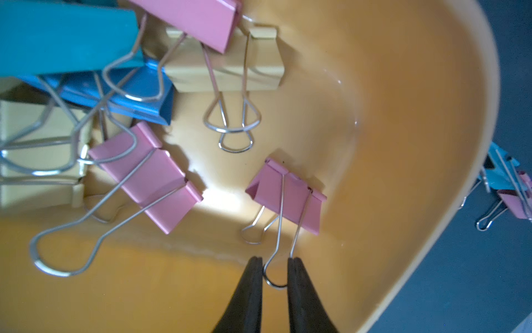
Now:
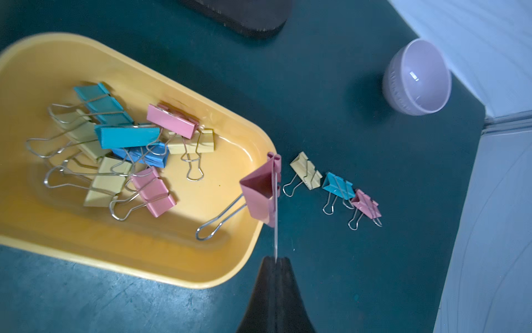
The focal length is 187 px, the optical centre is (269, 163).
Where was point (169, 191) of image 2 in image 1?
[186, 175]
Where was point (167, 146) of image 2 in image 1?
[165, 72]
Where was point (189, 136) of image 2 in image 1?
[220, 46]
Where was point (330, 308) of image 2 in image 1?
[412, 319]
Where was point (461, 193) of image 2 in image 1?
out of view
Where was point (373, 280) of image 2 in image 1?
[477, 290]
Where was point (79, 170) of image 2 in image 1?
out of view
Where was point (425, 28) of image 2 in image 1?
out of view
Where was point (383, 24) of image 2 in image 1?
out of view
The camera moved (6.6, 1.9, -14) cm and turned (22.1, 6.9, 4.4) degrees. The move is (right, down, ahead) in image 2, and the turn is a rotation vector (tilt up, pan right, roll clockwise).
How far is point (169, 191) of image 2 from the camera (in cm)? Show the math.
Match in image 1: (186, 175)
Lens distortion: small
Corrected for the turn = (186, 175) rotated by (-22.1, -6.9, -4.4) degrees = (149, 266)
Parallax in y = 266 - 191 = 75 px
Pixels from centre = 266 - 163 = 103 px
Depth = (focal length · move down - pixels from centre · move ahead) / parallax = (187 · 1.9 - 103 · (-14)) / 75 = (355.3 - (-1442)) / 75 = 1797.3 / 75 = 24.0 cm
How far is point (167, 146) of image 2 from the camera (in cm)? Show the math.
Match in image 1: (165, 72)
Lens distortion: small, but non-square pixels can throw off triangulation
Depth ≈ 23.0 cm
